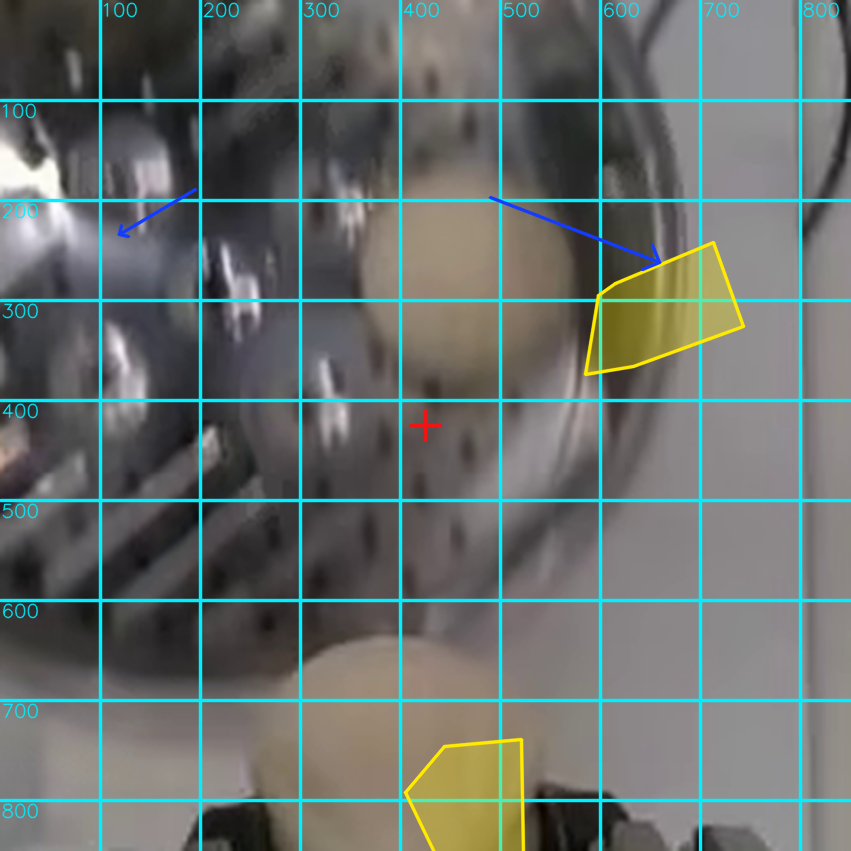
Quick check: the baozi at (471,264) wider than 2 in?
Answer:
yes
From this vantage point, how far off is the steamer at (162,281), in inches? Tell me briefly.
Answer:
Depth: 15.0 in.
